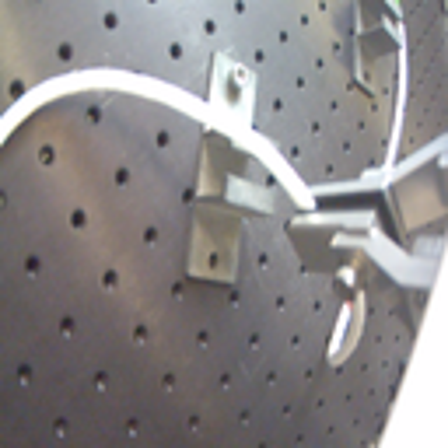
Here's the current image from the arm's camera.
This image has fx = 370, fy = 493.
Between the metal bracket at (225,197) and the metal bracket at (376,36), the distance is 0.173 m.
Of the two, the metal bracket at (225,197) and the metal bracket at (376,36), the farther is the metal bracket at (376,36).
